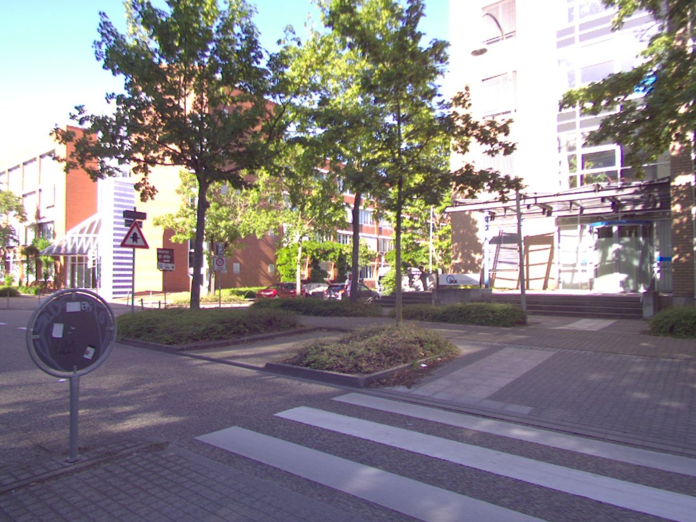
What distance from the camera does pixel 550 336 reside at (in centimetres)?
1097

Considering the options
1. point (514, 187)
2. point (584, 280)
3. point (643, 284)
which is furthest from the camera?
point (584, 280)

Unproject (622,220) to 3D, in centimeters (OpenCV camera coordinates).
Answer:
(1202, -175, 2162)

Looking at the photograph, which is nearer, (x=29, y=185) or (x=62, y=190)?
(x=62, y=190)

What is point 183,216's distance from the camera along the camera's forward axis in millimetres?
33378

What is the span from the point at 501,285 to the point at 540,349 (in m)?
15.3

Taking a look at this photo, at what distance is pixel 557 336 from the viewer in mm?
10824

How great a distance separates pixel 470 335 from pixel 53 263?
43609 mm

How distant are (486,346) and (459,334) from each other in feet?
6.40

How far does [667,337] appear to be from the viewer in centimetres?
1038

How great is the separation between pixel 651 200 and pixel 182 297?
31760 millimetres

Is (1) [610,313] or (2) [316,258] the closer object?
(1) [610,313]

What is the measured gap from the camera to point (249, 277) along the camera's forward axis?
4535cm

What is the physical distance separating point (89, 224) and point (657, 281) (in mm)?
43833

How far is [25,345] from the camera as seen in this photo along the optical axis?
10.6 meters

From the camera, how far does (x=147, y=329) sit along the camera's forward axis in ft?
34.5

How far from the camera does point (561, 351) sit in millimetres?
8945

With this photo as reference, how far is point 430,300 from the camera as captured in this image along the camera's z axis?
1925 centimetres

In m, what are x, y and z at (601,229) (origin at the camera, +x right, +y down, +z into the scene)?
(10.14, -1.25, 19.66)

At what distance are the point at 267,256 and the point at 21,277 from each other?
26.5 meters

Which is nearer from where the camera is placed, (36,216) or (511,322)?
(511,322)

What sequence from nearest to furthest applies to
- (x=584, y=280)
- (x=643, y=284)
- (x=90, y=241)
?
(x=643, y=284) < (x=584, y=280) < (x=90, y=241)

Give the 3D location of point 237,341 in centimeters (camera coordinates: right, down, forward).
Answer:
(-258, 183, 1084)
